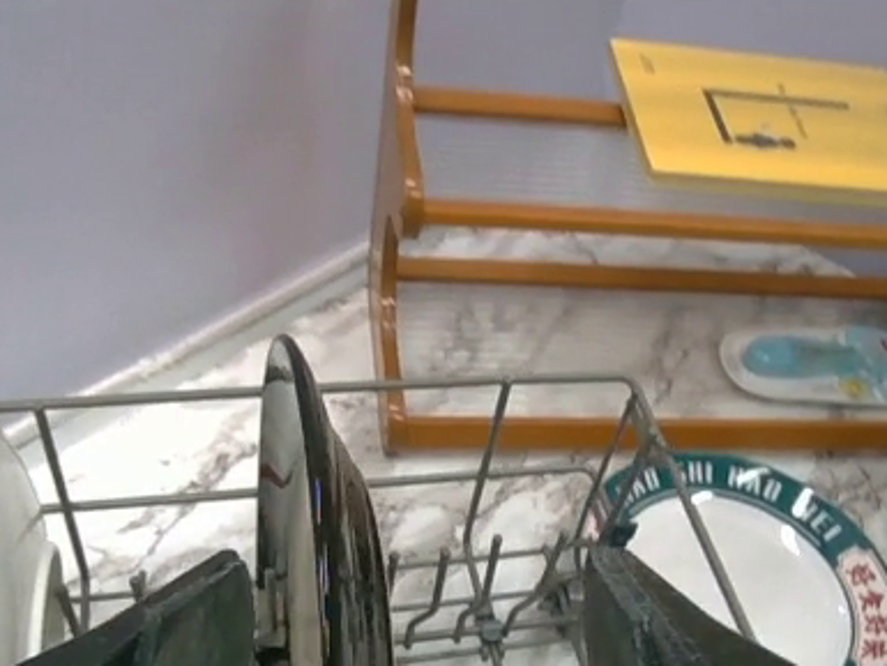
Aligning the TCP with the black-rimmed plate seen at (x=326, y=657) requires a shift to the left.
Measured at the fingertips, my distance to the dish rack seen at (x=489, y=593) is 34.8 cm.
In the pointing direction, the distance still to close between the jaws and the black-rimmed plate seen at (x=326, y=657) is 2.3 cm.
